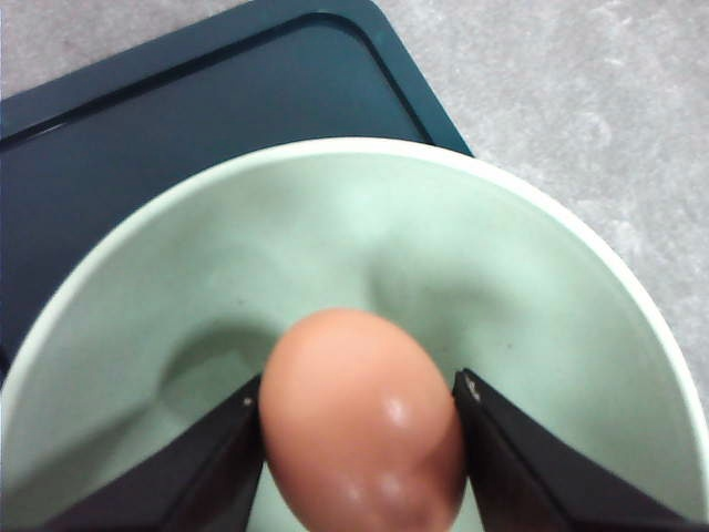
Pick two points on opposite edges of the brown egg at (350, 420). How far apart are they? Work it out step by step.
True size ≈ 4.2 cm
Endpoints: (261, 420), (458, 420)
Size in pixels = 458 - 261 = 197 px
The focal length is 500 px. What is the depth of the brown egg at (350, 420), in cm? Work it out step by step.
Depth = focal length × true size / size in pixels = 500 × 4.2 / 197 = 10.7 cm
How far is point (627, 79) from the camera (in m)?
0.195
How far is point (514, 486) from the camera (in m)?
0.088
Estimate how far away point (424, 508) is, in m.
0.099
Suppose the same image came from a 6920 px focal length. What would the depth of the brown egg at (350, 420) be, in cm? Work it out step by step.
Depth = focal length × true size / size in pixels = 6920 × 4.2 / 197 = 147.5 cm
